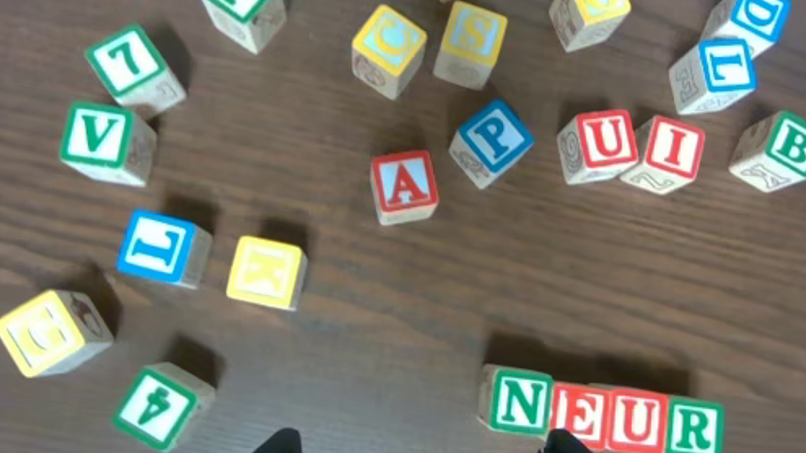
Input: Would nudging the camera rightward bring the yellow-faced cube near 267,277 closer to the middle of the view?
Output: No
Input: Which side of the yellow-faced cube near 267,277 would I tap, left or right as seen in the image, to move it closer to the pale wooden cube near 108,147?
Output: Right
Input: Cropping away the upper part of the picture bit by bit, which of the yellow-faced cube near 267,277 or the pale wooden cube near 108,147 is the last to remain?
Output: The yellow-faced cube
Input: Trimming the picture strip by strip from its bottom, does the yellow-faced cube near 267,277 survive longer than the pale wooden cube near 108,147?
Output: No
